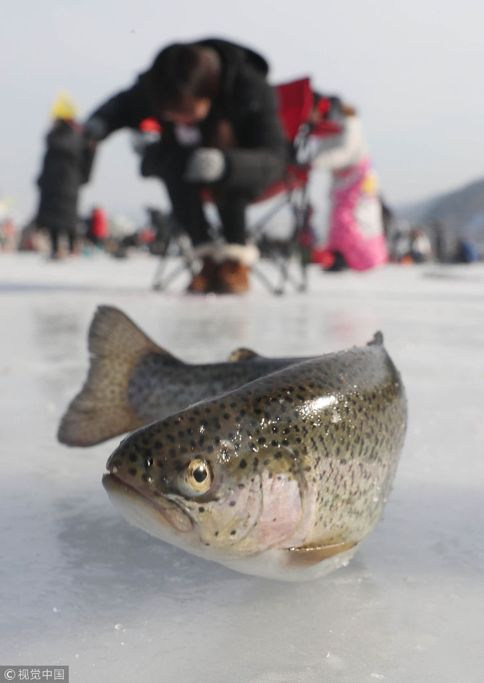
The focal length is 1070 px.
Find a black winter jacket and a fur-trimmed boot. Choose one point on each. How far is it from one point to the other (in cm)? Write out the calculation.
Black winter jacket: pixel (229, 106), depth: about 445.4 cm
Fur-trimmed boot: pixel (234, 267), depth: about 468.7 cm
Difference across the image: about 65.5 cm
Depth difference = 468.7 - 445.4 = 23.3 cm
Distance = sqrt(difference across the image^2 + depth difference^2) = sqrt(65.5^2 + 23.3^2) = 69.5 cm
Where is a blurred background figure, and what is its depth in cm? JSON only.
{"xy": [205, 145], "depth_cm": 452.2}
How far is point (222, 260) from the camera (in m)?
4.616
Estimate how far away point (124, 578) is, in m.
2.149
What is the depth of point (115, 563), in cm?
217.1
